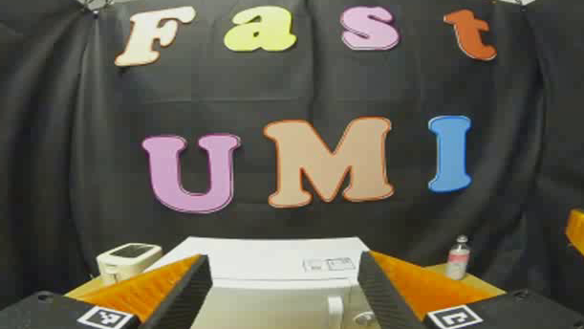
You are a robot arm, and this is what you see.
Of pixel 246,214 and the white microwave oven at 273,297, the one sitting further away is pixel 246,214.
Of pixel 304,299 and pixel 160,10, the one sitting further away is pixel 160,10.
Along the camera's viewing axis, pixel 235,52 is 859 mm out.
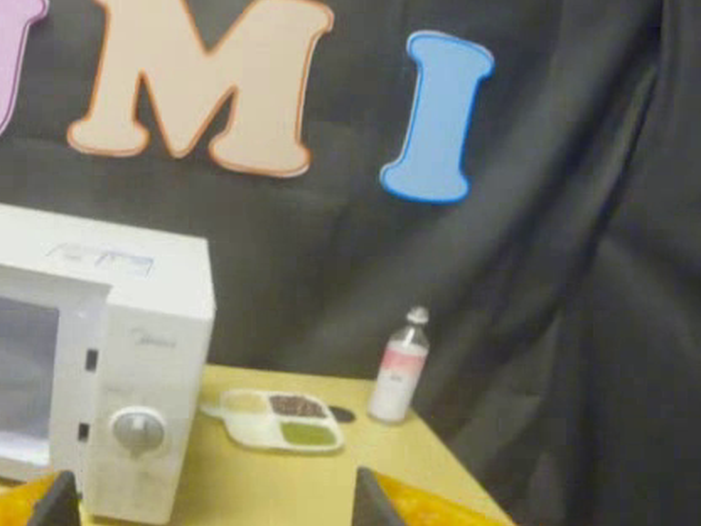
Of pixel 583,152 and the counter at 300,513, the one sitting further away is pixel 583,152.
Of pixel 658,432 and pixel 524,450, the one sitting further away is pixel 524,450.
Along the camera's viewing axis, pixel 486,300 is 984 mm out.
